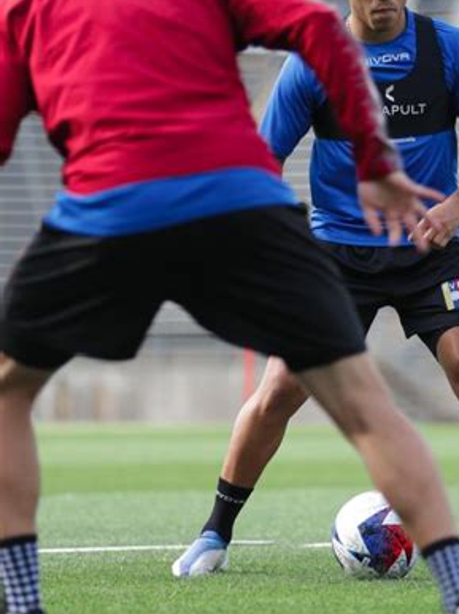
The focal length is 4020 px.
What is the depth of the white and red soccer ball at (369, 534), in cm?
1378.9
